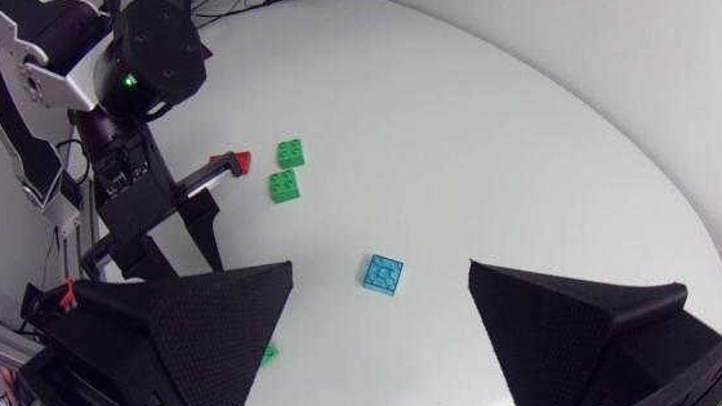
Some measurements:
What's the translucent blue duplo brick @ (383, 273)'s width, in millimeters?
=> 29 millimeters
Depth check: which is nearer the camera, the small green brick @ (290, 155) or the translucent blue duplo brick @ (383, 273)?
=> the translucent blue duplo brick
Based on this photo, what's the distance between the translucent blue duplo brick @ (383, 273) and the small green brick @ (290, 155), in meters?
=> 0.188 meters
